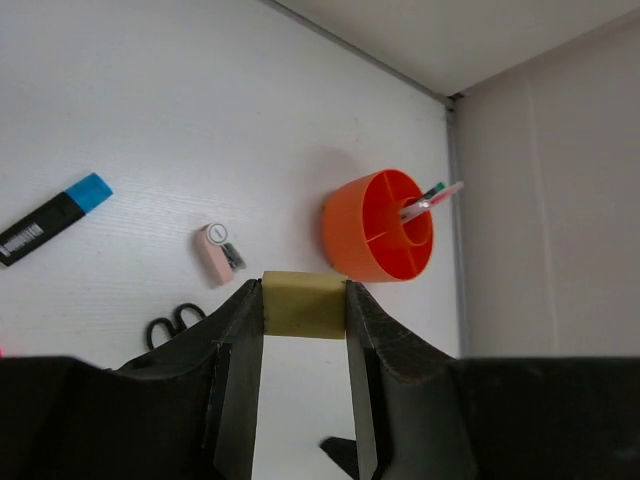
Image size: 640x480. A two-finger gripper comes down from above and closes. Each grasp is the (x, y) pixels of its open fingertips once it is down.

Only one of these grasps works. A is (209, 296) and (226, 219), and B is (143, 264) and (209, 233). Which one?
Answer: A

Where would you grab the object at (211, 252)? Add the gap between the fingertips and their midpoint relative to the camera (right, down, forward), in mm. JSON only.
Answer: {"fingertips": [[198, 222], [234, 281]], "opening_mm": 77, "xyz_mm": [-118, 8, 435]}

